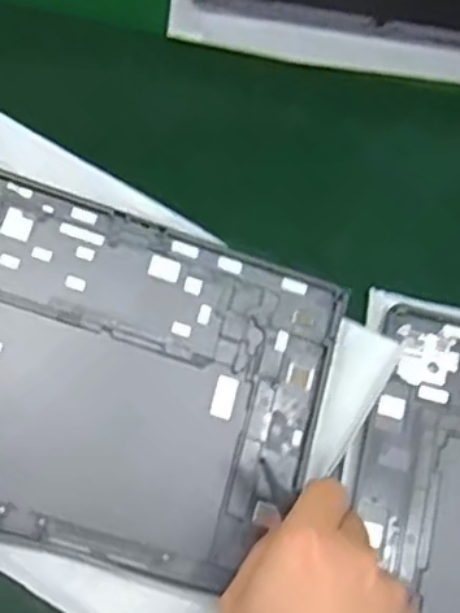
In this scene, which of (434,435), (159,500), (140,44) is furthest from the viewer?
(140,44)

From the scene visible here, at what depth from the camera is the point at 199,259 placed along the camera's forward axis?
0.400 m

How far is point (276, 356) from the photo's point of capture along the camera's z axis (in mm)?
399

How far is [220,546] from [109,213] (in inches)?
6.90

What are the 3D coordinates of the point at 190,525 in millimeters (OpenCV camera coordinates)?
(-20, 106, 367)

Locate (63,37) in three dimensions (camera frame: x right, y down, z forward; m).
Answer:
(-0.107, -0.173, 0.481)

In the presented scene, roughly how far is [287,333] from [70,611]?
17.5 centimetres

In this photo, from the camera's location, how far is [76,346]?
1.223ft

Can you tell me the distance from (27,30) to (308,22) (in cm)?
18.3

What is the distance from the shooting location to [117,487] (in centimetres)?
36.3

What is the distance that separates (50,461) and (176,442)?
0.205 ft

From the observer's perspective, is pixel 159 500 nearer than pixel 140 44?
Yes

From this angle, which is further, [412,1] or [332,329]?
[412,1]

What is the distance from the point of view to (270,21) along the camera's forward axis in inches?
19.89

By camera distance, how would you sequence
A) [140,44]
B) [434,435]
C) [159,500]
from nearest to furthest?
1. [159,500]
2. [434,435]
3. [140,44]

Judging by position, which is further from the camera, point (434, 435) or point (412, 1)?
point (412, 1)

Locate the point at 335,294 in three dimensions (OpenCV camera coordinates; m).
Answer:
(0.056, -0.007, 0.412)

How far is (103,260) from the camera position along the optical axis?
1.268ft

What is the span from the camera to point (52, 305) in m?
0.373

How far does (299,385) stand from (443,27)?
28.1cm

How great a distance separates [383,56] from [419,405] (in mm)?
233

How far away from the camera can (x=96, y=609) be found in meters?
0.359

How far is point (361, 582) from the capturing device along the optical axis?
1.008ft
